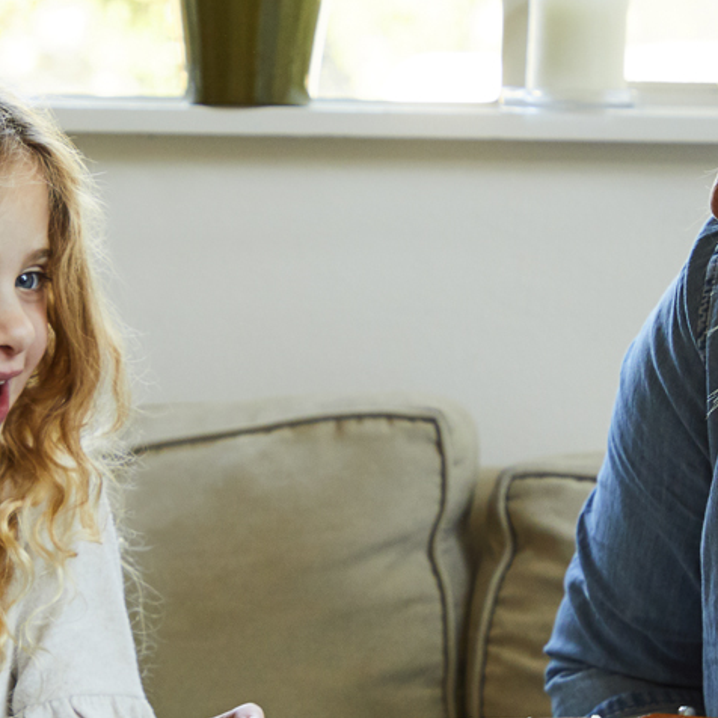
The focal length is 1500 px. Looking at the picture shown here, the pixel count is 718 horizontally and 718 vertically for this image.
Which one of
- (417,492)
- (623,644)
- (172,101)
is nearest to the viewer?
(623,644)

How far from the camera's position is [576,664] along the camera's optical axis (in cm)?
115

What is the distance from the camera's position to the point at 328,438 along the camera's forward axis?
5.21 ft

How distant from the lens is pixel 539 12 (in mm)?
1815

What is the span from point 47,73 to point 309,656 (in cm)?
88

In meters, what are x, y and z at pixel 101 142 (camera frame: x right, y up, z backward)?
(-0.31, 0.26, -1.81)

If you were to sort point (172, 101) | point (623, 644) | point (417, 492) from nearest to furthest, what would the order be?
point (623, 644)
point (417, 492)
point (172, 101)

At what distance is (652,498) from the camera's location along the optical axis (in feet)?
3.66

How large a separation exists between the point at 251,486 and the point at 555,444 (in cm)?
43

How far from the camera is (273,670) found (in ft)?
4.88

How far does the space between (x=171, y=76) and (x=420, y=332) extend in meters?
0.47

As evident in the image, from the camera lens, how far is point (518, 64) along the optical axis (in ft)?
6.31

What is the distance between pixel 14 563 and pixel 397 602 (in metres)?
0.47

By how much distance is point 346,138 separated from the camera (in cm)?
180

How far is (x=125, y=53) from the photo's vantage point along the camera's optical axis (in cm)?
195

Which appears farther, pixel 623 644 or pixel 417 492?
pixel 417 492

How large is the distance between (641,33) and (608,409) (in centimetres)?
48

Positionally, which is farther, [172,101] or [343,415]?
[172,101]

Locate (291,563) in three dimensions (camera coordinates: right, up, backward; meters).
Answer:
(-0.07, -0.21, -1.52)

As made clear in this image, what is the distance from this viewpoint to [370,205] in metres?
1.80

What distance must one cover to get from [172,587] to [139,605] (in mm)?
39

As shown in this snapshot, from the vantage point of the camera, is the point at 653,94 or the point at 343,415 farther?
the point at 653,94

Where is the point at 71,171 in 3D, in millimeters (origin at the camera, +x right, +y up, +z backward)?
(-236, 153, -1245)
